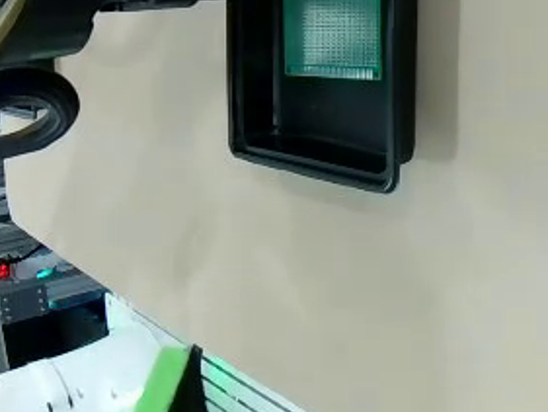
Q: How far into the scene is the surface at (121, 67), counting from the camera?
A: 60.4 centimeters
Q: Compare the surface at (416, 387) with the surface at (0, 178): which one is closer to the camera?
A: the surface at (416, 387)
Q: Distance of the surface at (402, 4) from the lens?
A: 32.3 centimeters
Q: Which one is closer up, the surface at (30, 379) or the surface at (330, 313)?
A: the surface at (330, 313)
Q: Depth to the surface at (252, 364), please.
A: 52.2 centimeters
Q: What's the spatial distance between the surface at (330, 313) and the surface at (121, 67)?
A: 30.3 centimeters
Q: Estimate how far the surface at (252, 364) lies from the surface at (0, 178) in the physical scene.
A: 152.8 centimeters
